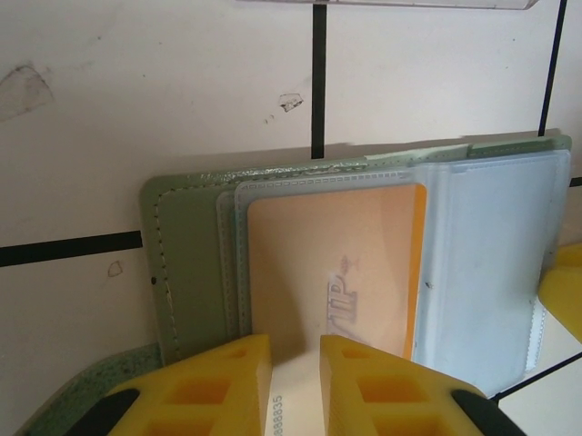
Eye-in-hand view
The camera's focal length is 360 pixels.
What's the camera depth reading for the tan-orange credit card at (336, 263)? Roughly is fine. Answer: 10 cm.
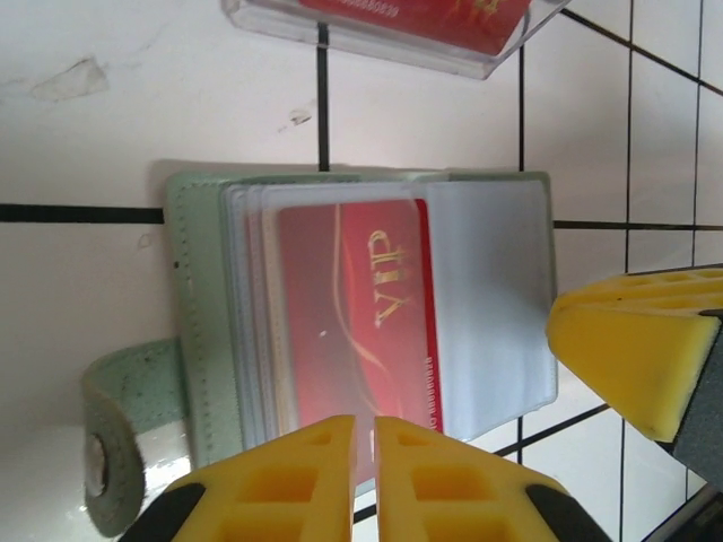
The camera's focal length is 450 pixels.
What's the camera depth reading for the sleeve at (350, 316)? Roughly is fine. Answer: 13 cm.
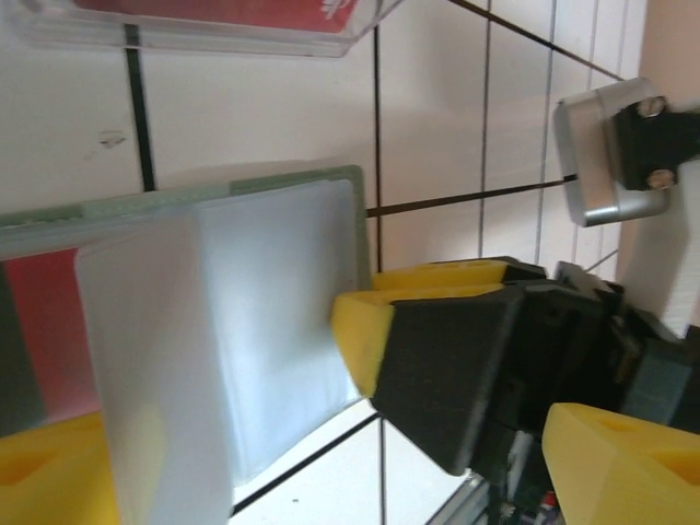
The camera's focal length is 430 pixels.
What's the camera depth reading for the pale raised sleeve at (141, 361)? Roughly is fine. Answer: 9 cm.
